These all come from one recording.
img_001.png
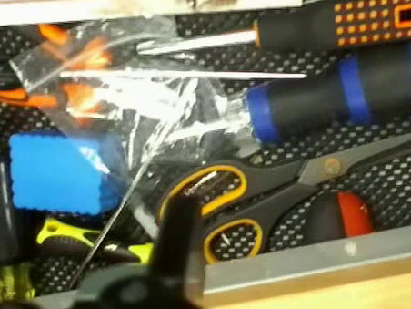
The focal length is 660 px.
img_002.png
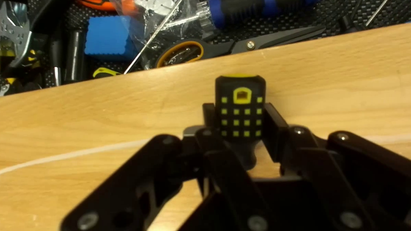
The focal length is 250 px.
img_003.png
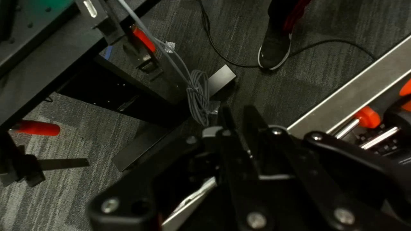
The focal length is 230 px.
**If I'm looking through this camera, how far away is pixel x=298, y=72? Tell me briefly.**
Close to 0.969 metres.

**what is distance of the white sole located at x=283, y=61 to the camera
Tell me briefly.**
Roughly 0.964 metres from the viewpoint.

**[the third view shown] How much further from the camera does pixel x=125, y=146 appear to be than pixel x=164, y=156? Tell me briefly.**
Roughly 0.925 metres.

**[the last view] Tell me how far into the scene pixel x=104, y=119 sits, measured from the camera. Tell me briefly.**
I'd say 1.168 metres.

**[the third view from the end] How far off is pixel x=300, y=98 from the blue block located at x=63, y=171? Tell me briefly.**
My estimate is 0.146 metres.

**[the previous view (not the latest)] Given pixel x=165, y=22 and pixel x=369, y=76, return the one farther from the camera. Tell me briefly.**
Pixel x=165, y=22 is further away.

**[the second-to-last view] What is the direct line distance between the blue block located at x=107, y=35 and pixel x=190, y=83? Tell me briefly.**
approx 0.159 metres

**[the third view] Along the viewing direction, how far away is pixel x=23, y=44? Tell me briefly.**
Around 0.251 metres.

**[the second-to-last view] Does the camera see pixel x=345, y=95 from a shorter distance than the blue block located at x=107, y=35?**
Yes

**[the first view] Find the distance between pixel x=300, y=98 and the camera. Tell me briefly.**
Estimated at 0.372 metres.

